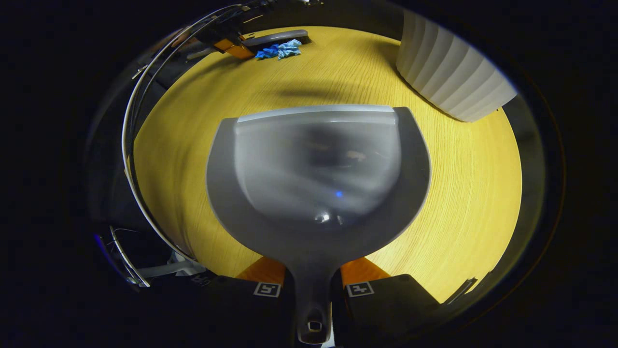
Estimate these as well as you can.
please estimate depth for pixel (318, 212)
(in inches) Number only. 5.5
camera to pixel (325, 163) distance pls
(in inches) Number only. 5.8
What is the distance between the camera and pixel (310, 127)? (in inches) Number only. 5.9
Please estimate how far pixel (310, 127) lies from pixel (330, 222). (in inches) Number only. 4.2
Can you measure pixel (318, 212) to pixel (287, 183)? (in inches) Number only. 1.7
